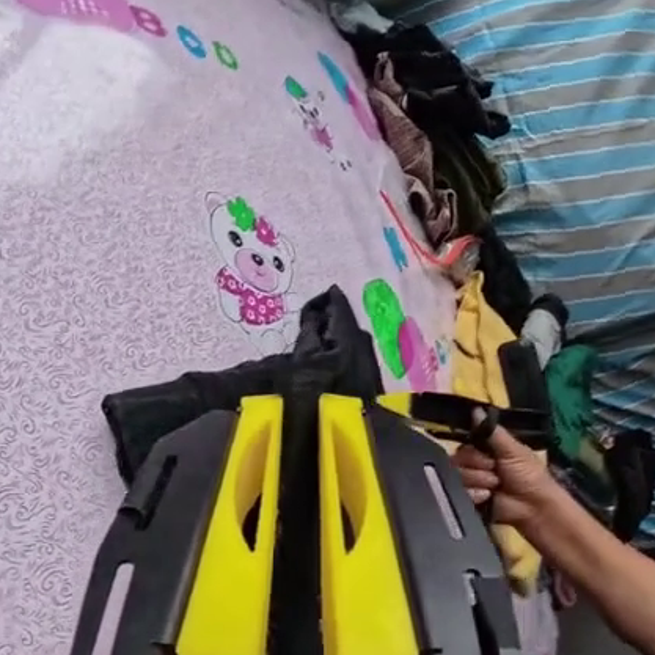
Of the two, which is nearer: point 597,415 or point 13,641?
point 13,641

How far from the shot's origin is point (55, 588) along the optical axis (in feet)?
0.51

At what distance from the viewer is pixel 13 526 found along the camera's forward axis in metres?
0.15

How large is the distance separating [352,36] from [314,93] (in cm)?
62.5

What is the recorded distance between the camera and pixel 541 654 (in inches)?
42.66

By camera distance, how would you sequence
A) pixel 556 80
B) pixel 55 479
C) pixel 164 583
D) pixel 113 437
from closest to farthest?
pixel 164 583
pixel 55 479
pixel 113 437
pixel 556 80

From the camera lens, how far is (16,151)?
0.721 ft

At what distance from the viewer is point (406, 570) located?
0.233 feet

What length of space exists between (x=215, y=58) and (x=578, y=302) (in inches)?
51.44

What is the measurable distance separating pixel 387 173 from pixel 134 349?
789 mm

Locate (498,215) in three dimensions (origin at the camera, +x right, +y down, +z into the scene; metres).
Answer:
(0.554, -0.372, 1.388)

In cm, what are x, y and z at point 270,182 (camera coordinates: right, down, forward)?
(-5.9, -15.9, 47.5)

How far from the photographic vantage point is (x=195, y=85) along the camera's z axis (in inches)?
16.28

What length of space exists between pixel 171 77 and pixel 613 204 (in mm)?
1365

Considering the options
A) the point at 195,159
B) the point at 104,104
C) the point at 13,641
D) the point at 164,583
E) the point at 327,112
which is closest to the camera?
the point at 164,583

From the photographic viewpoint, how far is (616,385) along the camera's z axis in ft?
4.69

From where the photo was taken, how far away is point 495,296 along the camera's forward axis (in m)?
1.29

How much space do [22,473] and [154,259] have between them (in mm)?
170

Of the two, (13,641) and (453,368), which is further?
(453,368)

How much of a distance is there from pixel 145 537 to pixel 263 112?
548 millimetres

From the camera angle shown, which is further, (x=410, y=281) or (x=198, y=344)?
(x=410, y=281)

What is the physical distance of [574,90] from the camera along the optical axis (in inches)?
48.51

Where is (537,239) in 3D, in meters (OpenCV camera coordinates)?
(0.675, -0.298, 1.354)
